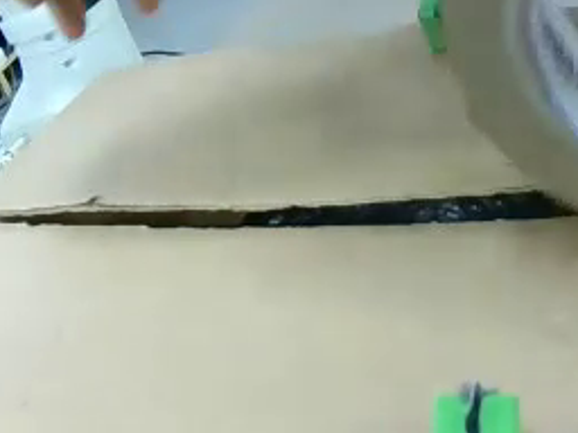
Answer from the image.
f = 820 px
In this image, which is closer: pixel (371,325) or pixel (314,168)?
pixel (371,325)

How far off is pixel (524,208) from whoever took this picture, in inches? Number only.
8.5

Compute the depth of pixel (159,100) in camera coordinates. (Unit: inches) Number only.
13.2

How far back from the lens is pixel (5,23), in inches? Number only.
28.3

Tell me how far into the scene pixel (215,278) sits, measured from the camera. (Unit: inches) Number only.
9.2

What's the range from the camera to pixel (328,210), in inches? Number only.
9.4

